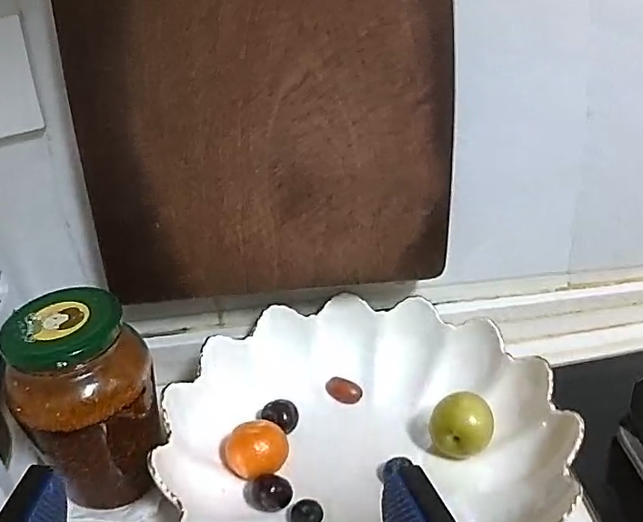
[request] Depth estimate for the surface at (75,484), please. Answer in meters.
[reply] 0.334 meters
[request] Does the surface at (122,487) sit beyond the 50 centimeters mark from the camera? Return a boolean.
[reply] false
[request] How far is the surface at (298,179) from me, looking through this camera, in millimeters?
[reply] 399 millimeters
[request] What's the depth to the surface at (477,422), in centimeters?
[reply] 37.3 centimeters
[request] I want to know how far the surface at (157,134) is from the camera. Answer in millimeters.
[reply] 366 millimeters
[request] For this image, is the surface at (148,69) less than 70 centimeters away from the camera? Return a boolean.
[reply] true
